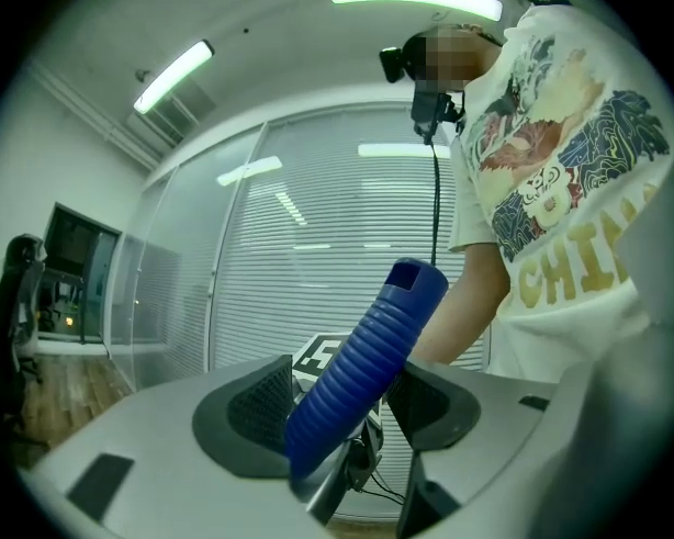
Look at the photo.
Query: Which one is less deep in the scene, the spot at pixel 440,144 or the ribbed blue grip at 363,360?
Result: Going with the ribbed blue grip at 363,360.
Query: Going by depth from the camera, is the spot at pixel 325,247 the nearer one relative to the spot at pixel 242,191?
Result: yes
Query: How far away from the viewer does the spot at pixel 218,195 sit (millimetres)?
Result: Looks like 988 millimetres.
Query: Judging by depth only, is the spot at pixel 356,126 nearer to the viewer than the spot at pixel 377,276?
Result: no
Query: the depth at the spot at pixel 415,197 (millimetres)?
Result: That's 716 millimetres.
